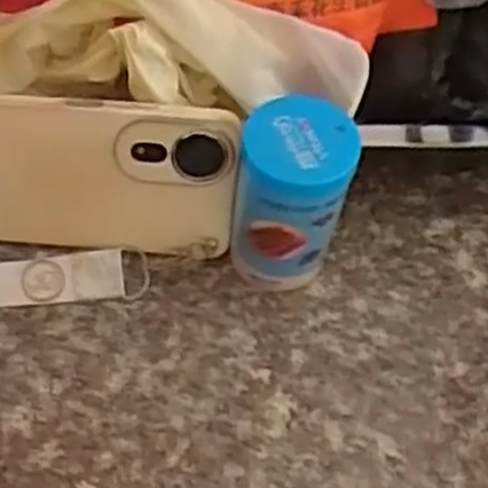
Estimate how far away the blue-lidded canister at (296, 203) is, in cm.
40.8
